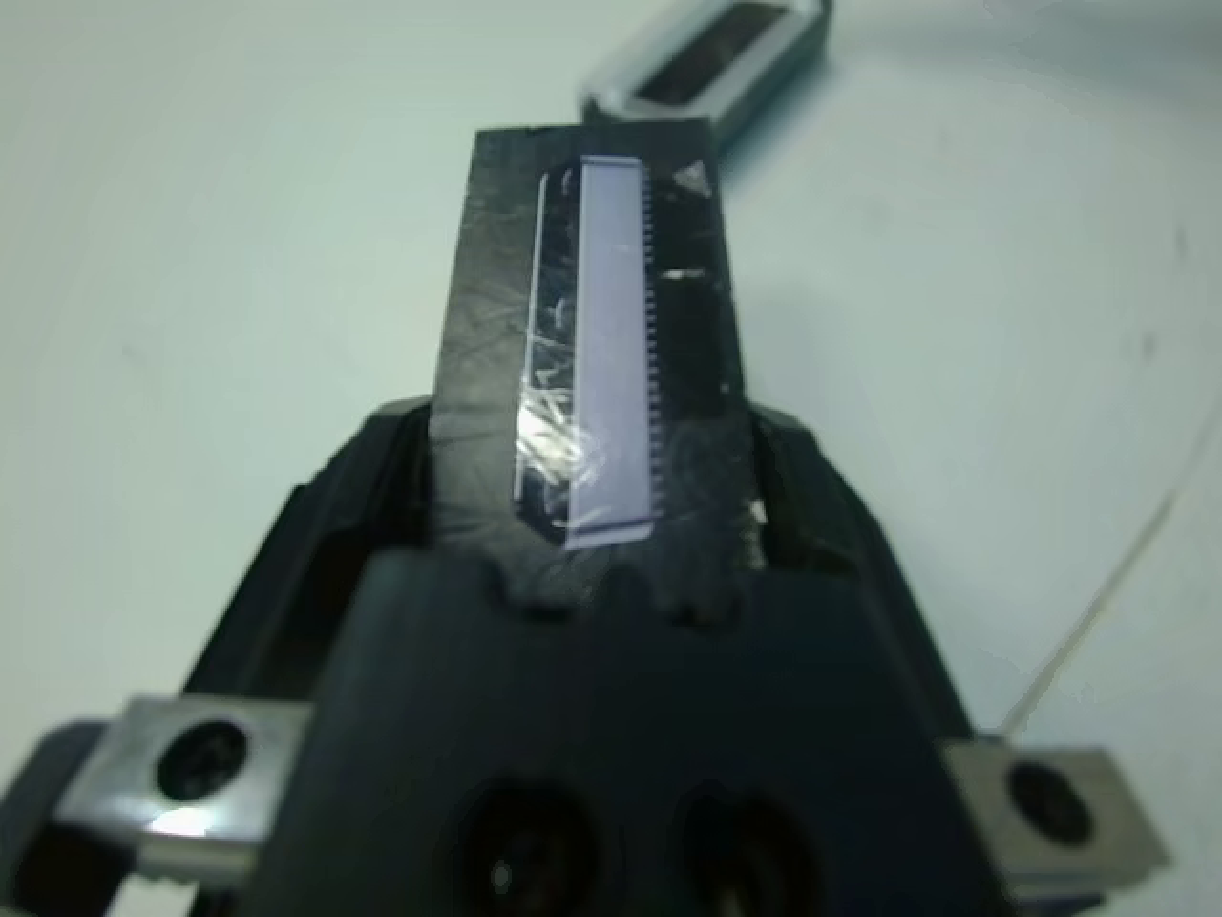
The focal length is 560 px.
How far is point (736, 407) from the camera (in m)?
0.092
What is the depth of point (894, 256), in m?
0.176
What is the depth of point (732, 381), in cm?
9.4
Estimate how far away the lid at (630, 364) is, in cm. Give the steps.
True size: about 5.2 cm
Opposite edges: (437, 372), (737, 360)
Apparent size = sqrt((737 - 437)^2 + (372 - 360)^2) = 300 px
Depth = focal length * true size / apparent size = 560 * 5.2 / 300 = 9.7 cm
